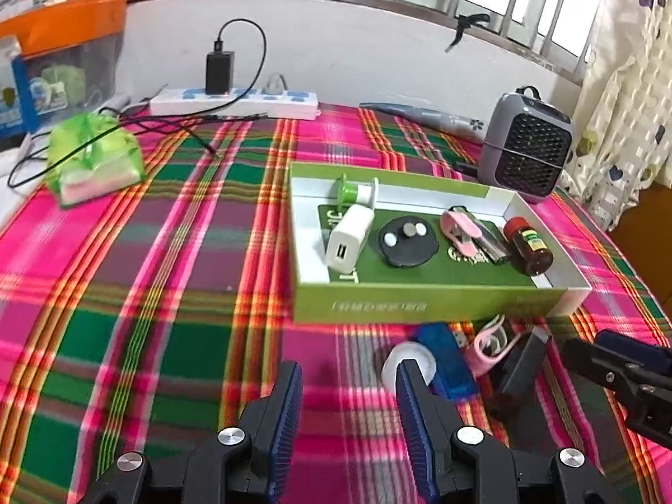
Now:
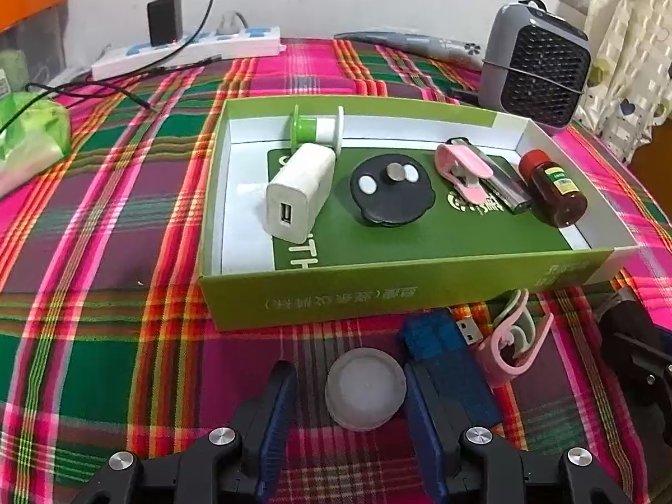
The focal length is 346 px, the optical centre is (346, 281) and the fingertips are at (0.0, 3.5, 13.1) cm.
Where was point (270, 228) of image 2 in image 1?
[328, 261]
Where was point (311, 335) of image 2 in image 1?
[355, 331]
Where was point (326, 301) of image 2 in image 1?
[370, 307]
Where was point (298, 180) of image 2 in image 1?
[353, 230]
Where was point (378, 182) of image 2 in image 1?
[397, 237]
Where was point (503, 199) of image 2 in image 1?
[489, 253]
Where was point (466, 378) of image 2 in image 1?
[456, 368]
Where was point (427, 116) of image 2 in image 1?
[435, 188]
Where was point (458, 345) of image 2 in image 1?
[452, 346]
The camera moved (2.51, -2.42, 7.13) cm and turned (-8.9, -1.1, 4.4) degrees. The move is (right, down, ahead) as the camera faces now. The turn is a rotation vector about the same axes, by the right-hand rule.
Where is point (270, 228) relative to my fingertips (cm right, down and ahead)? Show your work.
Same point in image 1: (328, 261)
Lens distortion: small
Without the rotation = (328, 261) rotated by (8.9, 1.1, -4.4) degrees = (331, 207)
Disparity in x = 331 - 270 = 61 px
Pixels from centre = 331 - 346 = -15 px
Depth = (focal length * move right - pixels from centre * move ahead) / disparity = (346 * 2.51 - (-15) * 7.13) / 61 = (868.46 - (-106.95)) / 61 = 975.41 / 61 = 16.0 cm
Right of the camera = (x - centre x) * depth / focal length = (270 - 346) * 16.0 / 346 = -3.5 cm
Down from the camera = (y - centre y) * depth / focal length = (228 - 281) * 16.0 / 346 = -2.5 cm
From the fingertips = (right, down, depth) - fingertips = (-3.5, -2.5, 16.0) - (0.0, 3.5, 13.1) = (-3.5, -6.0, 2.9) cm
Between the fingers? no
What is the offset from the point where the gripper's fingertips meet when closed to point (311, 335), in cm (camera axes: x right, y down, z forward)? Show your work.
Same point in image 1: (355, 331)
Lens distortion: small
Without the rotation = (355, 331) rotated by (8.9, 1.1, -4.4) degrees = (363, 276)
Disparity in y = 276 - 335 = -59 px
Pixels from centre = 276 - 281 = -5 px
Depth = (focal length * move down - pixels from centre * move ahead) / disparity = (346 * (-2.42) - (-5) * 7.13) / (-59) = (-837.32 - (-35.65)) / (-59) = -801.67 / (-59) = 13.6 cm
Right of the camera = (x - centre x) * depth / focal length = (311 - 346) * 13.6 / 346 = -1.4 cm
Down from the camera = (y - centre y) * depth / focal length = (335 - 281) * 13.6 / 346 = 2.1 cm
From the fingertips = (right, down, depth) - fingertips = (-1.4, 2.1, 13.6) - (0.0, 3.5, 13.1) = (-1.4, -1.4, 0.5) cm
Between the fingers? maybe
